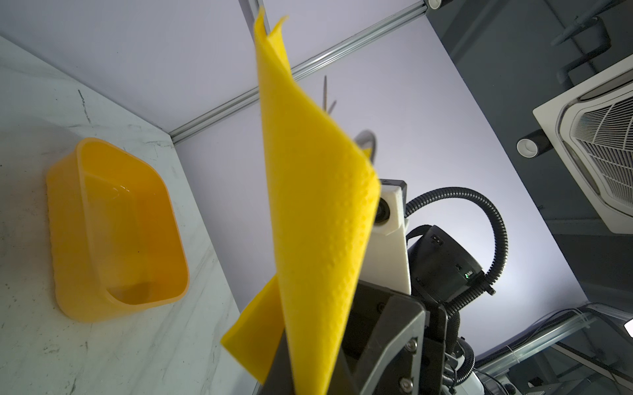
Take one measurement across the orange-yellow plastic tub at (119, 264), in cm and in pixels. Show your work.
Physical size ≈ 23.0 cm
Edge pixels: (86, 138), (129, 313)
Size in the image = √((129 − 86)² + (313 − 138)²) = 180 px
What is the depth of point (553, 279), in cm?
66.7
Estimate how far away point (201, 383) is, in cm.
39.8
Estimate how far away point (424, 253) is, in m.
0.221
